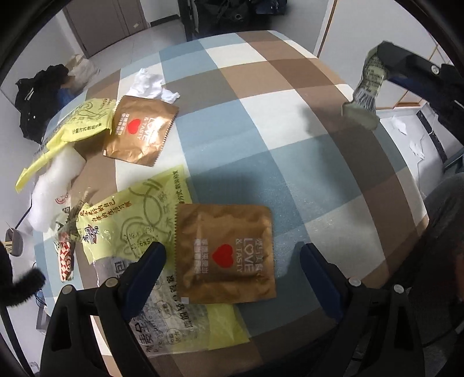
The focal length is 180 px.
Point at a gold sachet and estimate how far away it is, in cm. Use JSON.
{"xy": [226, 251], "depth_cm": 10.3}
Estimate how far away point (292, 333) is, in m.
0.093
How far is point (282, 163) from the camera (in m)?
0.129
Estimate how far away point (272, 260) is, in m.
0.105
